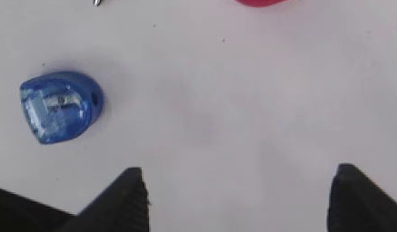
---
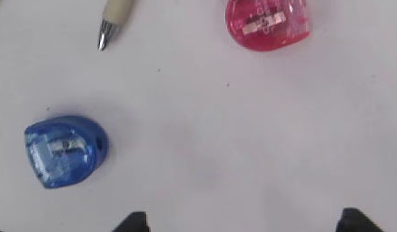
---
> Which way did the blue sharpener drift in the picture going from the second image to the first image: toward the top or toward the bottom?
Toward the top.
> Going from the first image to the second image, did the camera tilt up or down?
Up.
